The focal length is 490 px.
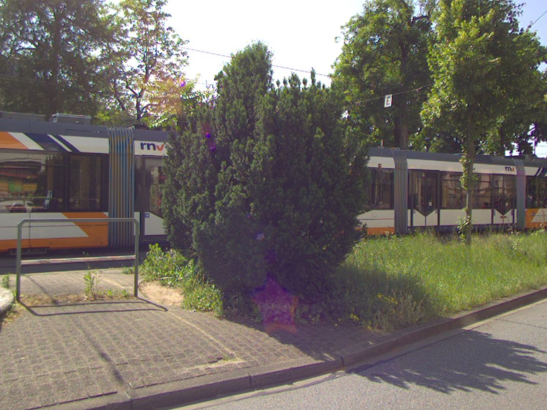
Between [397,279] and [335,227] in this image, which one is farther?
[397,279]

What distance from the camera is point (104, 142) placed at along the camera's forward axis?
484 inches

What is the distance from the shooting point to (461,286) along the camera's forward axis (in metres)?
7.03

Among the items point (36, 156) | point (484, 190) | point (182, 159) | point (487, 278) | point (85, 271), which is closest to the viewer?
point (182, 159)

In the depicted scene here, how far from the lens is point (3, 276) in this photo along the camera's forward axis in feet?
25.2

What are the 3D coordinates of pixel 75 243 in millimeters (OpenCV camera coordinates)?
(-4989, 926, 11930)

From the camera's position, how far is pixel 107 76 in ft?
69.6

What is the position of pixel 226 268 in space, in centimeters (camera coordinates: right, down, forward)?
(-61, 76, 615)

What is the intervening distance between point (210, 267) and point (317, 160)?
1.87 meters

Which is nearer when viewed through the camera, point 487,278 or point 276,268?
point 276,268

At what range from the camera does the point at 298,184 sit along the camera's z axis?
6.01 meters

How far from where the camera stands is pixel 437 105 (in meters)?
11.5

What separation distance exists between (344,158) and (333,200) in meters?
0.76

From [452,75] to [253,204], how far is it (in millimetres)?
7449

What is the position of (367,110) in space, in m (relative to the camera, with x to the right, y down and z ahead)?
(6.16, -6.00, 32.48)

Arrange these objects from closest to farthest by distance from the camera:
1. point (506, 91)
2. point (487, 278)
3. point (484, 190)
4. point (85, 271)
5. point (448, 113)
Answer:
point (487, 278)
point (85, 271)
point (506, 91)
point (448, 113)
point (484, 190)

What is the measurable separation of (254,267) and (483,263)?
443cm

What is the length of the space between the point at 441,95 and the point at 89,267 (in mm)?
9194

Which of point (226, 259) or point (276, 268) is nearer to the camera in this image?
point (276, 268)

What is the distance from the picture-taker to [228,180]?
6.19 metres

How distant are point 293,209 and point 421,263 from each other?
9.15ft

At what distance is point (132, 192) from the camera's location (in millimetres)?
12688

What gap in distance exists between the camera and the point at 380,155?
1804 cm
